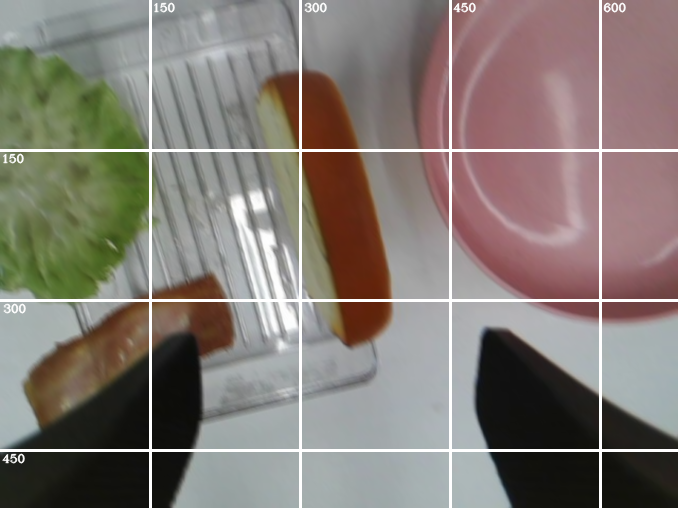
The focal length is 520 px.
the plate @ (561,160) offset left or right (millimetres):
right by 126
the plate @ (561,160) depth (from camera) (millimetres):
288
